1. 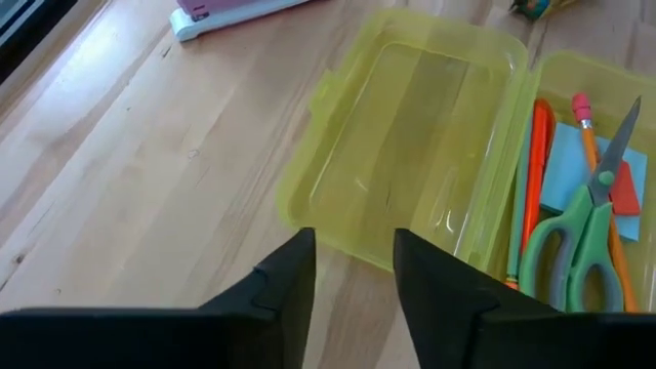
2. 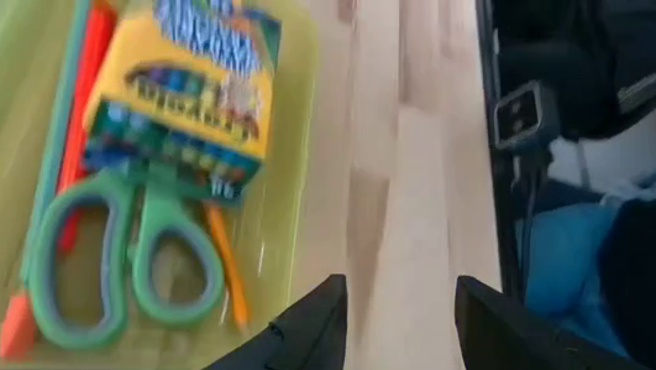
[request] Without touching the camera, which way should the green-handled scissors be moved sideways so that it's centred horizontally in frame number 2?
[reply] Right.
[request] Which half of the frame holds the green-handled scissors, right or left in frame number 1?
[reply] Right.
